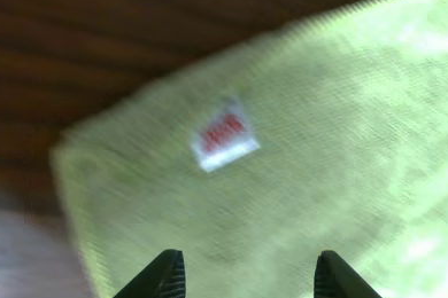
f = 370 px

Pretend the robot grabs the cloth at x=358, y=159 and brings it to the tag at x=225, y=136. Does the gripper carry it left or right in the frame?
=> left
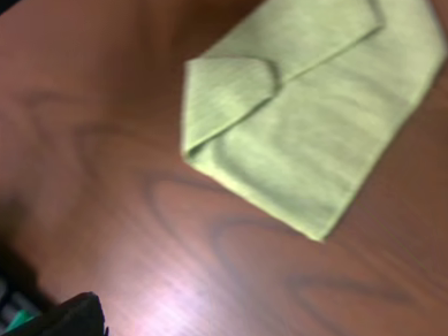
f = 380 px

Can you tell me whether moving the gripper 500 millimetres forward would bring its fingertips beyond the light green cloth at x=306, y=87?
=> Yes
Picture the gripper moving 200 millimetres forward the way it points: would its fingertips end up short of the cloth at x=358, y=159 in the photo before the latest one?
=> No
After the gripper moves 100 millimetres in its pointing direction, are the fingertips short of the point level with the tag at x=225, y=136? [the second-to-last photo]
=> No
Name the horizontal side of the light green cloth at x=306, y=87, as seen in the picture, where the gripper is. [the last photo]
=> left
